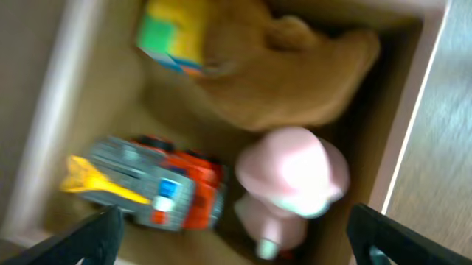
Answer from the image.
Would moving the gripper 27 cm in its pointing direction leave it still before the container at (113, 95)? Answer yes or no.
no
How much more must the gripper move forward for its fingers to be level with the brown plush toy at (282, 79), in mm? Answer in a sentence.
The fingertips would draw level with the brown plush toy at (282, 79) after a forward move of 82 mm.
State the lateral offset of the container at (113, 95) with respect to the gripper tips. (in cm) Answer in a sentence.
Seen from the wrist camera, the container at (113, 95) is offset from the fingertips by 9.5 cm left.
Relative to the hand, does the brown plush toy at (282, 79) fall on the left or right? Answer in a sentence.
In the photo, the brown plush toy at (282, 79) is found to the right of the gripper.
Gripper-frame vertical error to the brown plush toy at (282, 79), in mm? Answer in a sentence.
The up/down move of the end effector in its own frame that lines it up with the brown plush toy at (282, 79) is 35 mm up.
